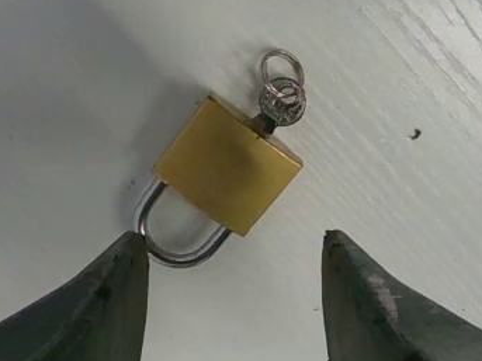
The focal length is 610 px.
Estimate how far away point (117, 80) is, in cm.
19.2
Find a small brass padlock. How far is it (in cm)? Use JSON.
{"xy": [229, 169], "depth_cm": 18.6}
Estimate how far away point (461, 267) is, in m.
0.209
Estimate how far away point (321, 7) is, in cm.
18.4
